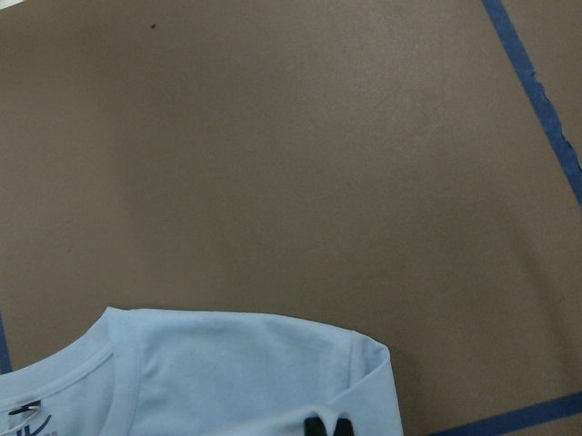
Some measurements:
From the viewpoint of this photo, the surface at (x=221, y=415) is 26.1 centimetres away.
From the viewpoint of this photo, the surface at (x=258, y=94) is 28.6 centimetres away.
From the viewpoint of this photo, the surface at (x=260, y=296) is 26.8 centimetres away.
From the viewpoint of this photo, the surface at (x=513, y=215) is 24.0 centimetres away.
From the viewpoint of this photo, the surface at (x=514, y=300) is 23.4 centimetres away.
